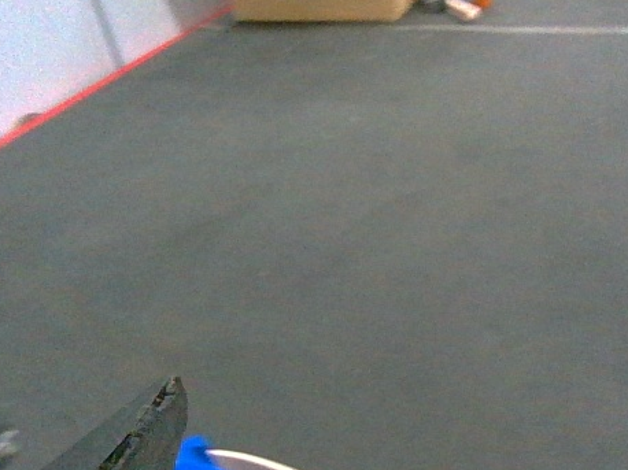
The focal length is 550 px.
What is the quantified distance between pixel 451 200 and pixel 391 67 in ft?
1.657

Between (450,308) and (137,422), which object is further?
(450,308)

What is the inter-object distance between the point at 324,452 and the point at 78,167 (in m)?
0.688

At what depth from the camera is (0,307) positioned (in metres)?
0.637

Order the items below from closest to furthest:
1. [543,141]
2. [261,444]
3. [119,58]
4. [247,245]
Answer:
[261,444], [247,245], [543,141], [119,58]

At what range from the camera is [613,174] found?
70.0 centimetres

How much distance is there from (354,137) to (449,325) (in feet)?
1.445

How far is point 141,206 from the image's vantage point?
79.3 cm

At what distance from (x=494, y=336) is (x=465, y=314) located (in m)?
0.039

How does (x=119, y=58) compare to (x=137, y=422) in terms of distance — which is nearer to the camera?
(x=137, y=422)

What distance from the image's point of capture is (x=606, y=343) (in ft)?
1.559

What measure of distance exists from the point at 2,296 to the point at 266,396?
1.199ft

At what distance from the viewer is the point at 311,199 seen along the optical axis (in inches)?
29.50

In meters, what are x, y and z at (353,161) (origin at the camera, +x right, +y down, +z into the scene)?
(0.059, -0.109, 0.823)

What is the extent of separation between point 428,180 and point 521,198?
0.422ft

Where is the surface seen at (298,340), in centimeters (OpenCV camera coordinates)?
(-1.5, 10.3, 53.2)

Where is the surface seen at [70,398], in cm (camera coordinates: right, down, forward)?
(-22.2, 15.0, 51.0)

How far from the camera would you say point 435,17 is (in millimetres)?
1363

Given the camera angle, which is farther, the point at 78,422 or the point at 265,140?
the point at 265,140

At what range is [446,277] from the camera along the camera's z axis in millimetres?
580

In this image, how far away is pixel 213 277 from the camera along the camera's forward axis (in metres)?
0.633

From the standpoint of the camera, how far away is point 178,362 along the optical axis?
1.732ft

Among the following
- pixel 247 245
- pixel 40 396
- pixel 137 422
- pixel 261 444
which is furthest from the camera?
pixel 247 245
